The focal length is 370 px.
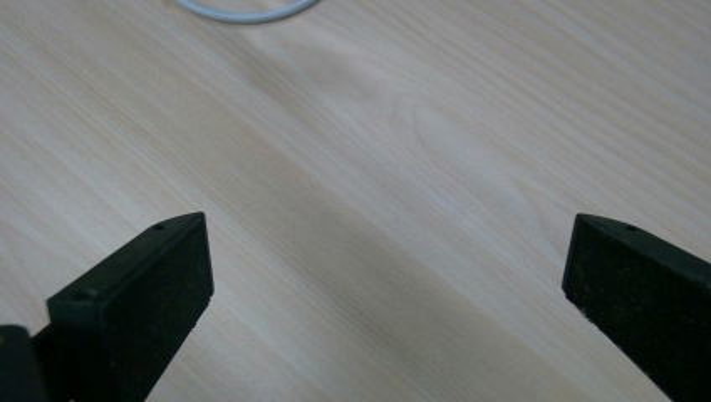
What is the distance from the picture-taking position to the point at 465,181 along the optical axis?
0.203m

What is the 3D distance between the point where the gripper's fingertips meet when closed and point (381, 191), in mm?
88

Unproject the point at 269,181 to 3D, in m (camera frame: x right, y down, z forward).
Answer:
(-0.047, -0.010, 0.198)

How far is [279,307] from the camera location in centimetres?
18.4

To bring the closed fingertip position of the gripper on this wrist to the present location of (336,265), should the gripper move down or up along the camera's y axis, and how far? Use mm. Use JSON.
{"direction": "down", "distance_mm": 27}

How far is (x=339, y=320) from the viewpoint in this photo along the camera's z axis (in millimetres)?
184

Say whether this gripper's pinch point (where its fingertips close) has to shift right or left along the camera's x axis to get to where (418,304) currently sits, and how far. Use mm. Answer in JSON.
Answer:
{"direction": "right", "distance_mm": 24}

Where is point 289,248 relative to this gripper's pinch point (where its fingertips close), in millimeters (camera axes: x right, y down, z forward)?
(-43, 19, 78)

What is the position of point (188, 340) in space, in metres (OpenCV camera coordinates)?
(-0.082, 0.069, 0.178)

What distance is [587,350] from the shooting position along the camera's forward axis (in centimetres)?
18.5

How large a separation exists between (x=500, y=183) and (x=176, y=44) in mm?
206

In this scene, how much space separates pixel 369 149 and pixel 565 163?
4.43 inches

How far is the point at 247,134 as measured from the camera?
8.04 inches

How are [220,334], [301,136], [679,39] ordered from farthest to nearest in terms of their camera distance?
1. [679,39]
2. [301,136]
3. [220,334]

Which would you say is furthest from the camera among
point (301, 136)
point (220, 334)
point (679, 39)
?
point (679, 39)

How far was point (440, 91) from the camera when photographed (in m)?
0.214

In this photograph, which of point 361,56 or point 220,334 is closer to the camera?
point 220,334

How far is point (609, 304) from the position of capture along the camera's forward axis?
8.0 cm

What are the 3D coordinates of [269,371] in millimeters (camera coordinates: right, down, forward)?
(-42, 83, 177)

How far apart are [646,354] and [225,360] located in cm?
16.8

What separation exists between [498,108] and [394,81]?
6.3 centimetres

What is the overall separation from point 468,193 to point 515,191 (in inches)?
1.05

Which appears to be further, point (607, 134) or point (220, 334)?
point (607, 134)

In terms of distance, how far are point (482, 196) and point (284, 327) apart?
0.126 metres

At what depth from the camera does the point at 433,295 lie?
189mm

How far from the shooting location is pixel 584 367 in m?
0.183

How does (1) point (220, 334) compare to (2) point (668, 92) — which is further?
(2) point (668, 92)
